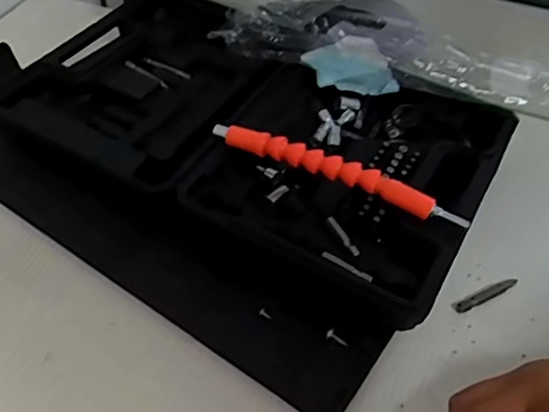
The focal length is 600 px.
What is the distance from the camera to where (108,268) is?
37.3cm

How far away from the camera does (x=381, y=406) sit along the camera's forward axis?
33.0cm

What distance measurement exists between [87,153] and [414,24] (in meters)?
0.25

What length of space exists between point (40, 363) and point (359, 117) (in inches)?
11.14

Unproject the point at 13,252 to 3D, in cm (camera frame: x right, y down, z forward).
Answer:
(-16.9, 3.0, 38.1)

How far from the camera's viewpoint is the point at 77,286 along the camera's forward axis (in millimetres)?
365

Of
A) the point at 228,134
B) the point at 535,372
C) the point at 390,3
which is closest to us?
the point at 535,372

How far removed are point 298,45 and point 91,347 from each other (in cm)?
27.0

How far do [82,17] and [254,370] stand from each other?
403mm

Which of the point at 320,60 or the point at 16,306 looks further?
the point at 320,60

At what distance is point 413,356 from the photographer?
0.35 meters

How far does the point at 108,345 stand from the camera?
1.122ft

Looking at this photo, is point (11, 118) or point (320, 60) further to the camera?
point (320, 60)

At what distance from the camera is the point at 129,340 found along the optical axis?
34.4cm

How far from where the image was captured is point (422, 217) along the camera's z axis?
1.209 ft

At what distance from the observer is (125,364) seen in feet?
1.10

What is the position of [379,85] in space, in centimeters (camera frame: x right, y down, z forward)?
(8.1, -9.3, 46.2)

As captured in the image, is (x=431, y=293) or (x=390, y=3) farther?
(x=390, y=3)

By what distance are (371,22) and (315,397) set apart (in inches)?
11.19

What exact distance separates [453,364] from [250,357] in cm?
11.9

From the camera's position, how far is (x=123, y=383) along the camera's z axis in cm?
32.9

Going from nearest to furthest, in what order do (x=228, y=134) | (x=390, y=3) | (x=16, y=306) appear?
(x=16, y=306), (x=228, y=134), (x=390, y=3)

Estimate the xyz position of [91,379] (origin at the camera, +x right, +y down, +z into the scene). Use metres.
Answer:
(-0.101, 0.096, 0.328)
